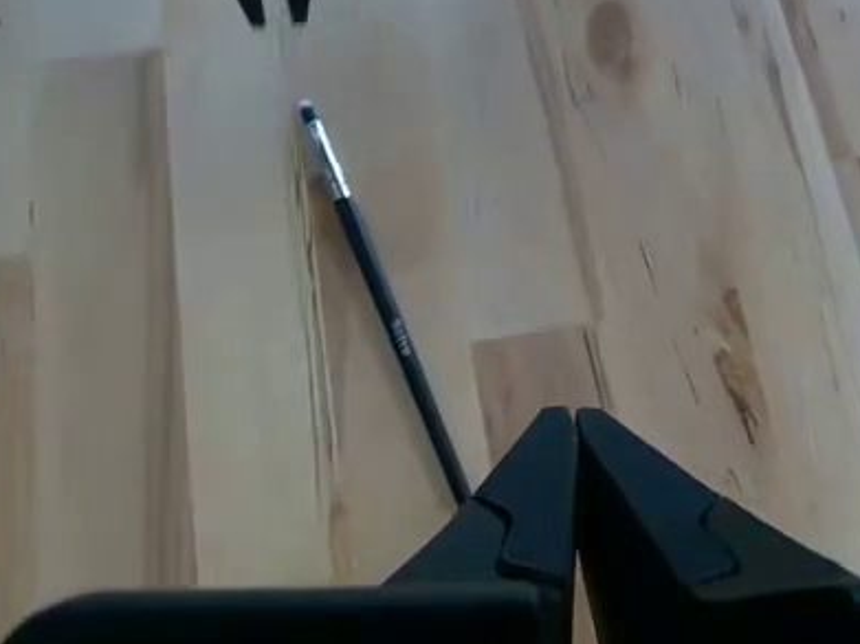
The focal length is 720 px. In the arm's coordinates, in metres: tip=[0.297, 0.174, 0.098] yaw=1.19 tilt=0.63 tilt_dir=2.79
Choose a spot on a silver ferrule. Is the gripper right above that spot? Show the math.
Silver ferrule: at (333, 170)
Spot straight below the gripper: (559, 469)
Gap right in the image ≈ -0.072 m
Gap up in the image ≈ 0.095 m
Image right, in the arm's axes = (cos(yaw), sin(yaw)) = (cos(1.19), sin(1.19)) = (0.372, 0.928)
Image up, in the arm's axes = (-sin(yaw), cos(yaw)) = (-0.928, 0.372)
Move = gap right × image right + gap up × image up = -0.072 × (0.372, 0.928) + 0.095 × (-0.928, 0.372) = (-0.115, -0.031) m
Target = tip + move = (0.297, 0.174) + (-0.115, -0.031) = (0.182, 0.143) m
Distance to move = √((-0.115)² + (-0.031)²) = 0.119 m
Lined up (within 0.02 m)? 0.119 ≥ 0.02, so no
